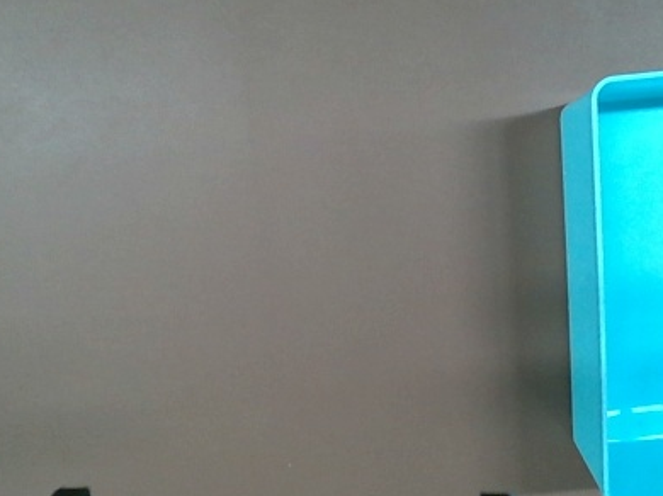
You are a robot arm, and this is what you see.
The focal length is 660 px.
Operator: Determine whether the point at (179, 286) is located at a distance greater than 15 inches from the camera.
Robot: Yep.
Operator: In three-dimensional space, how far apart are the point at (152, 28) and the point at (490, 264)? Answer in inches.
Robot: 13.6 inches.
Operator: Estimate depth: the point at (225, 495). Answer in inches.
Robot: 23.5 inches.
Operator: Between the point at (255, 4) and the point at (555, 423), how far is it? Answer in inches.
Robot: 17.4 inches.
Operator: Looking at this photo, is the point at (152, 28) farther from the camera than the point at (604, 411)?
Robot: Yep.
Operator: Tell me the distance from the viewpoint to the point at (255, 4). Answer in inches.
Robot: 21.3 inches.
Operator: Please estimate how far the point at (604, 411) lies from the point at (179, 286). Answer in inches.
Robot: 14.0 inches.
